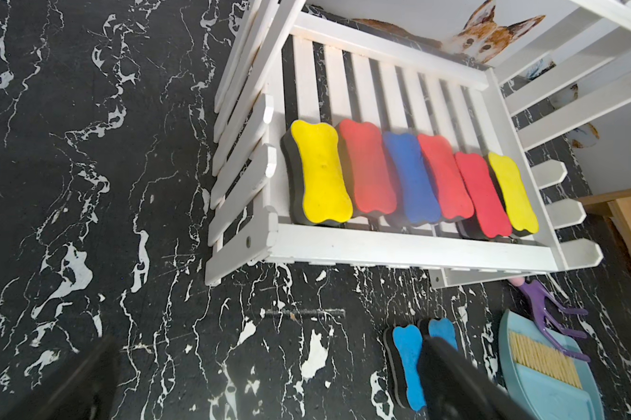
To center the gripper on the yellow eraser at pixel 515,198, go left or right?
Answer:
right
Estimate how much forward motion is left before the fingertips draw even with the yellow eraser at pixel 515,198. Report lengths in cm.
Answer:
18.0 centimeters
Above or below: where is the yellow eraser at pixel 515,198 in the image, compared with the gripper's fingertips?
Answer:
above
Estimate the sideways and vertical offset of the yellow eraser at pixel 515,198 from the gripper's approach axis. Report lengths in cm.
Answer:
right: 21.7 centimeters, down: 5.6 centimeters
